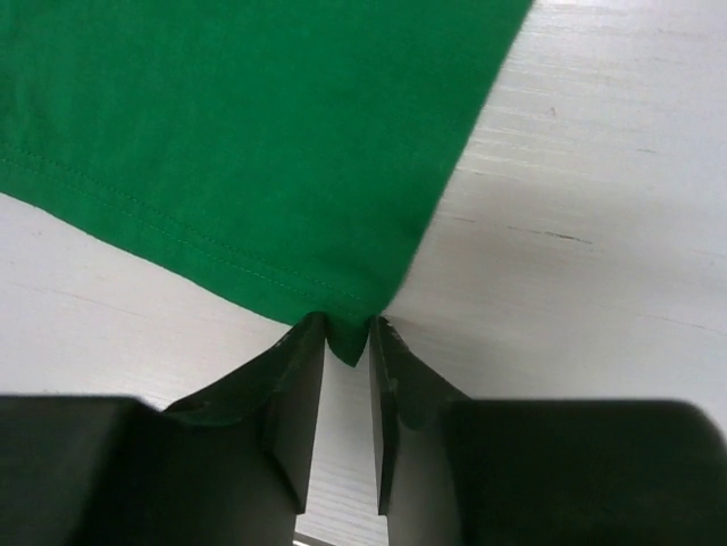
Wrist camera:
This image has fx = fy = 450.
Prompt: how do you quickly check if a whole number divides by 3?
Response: Add up its digits, and if that sum divides by 3 then so does the number.

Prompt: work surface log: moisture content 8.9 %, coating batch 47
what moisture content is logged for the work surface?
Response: 8.9 %

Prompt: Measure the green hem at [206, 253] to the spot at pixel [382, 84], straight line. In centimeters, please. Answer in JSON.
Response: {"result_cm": 8.2}

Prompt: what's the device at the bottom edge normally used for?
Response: Gripping and holding things

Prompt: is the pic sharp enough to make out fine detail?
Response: Mostly yes, the stitching is visible, though the image is a bit soft overall.

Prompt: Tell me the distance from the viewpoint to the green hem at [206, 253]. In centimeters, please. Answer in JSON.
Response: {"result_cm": 15.7}

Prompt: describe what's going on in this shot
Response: A dark two-fingered gripper is at the corner of a piece of green cloth, with the tip of the corner between its fingers. The cloth has a stitched hem along its lower edge and lies on a whitish, streaky surface.

